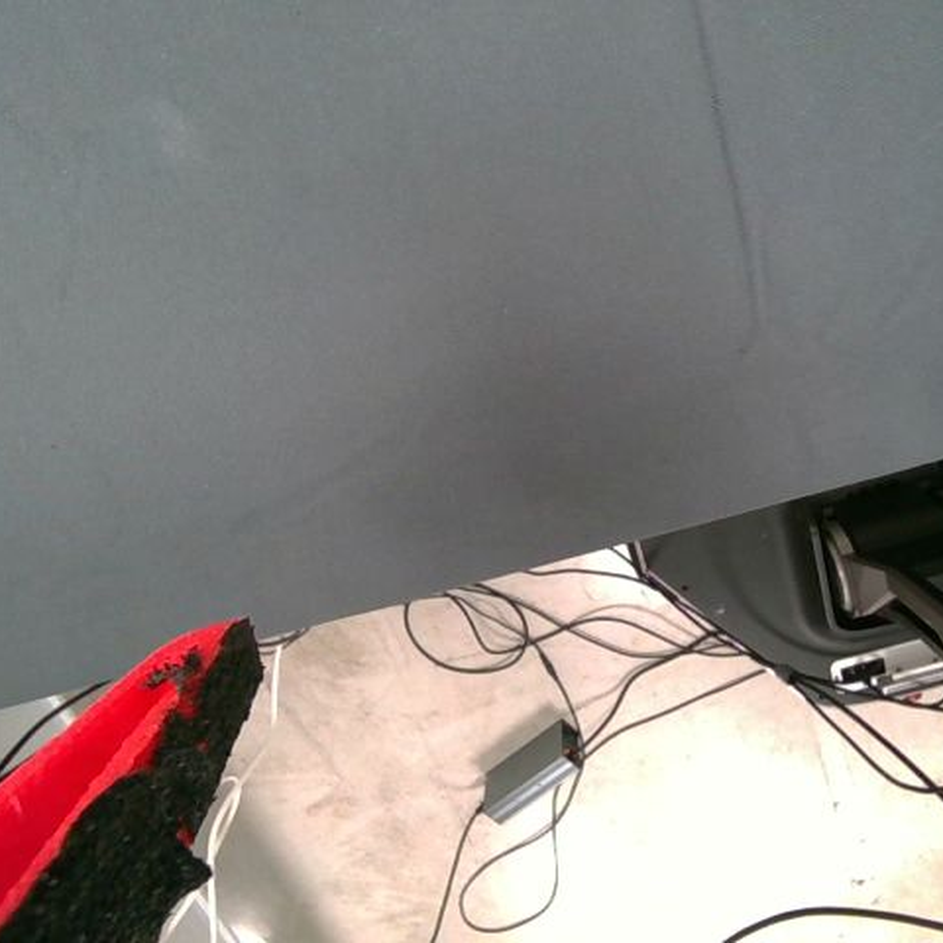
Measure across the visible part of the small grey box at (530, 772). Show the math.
Actual span ≈ 10.9 cm
Edge pixels: (514, 750), (544, 792)
Span in pixels = sqrt((544 - 514)^2 + (792 - 750)^2) = 52 px
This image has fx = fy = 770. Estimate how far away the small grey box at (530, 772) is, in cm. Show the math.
Depth = focal length * actual span / span in pixels = 770 * 10.9 / 52 = 161.4 cm
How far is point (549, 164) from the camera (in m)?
0.26
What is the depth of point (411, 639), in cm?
155.6
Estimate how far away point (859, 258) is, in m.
0.28
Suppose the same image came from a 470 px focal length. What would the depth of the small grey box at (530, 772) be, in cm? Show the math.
Depth = focal length * actual span / span in pixels = 470 * 10.9 / 52 = 98.5 cm
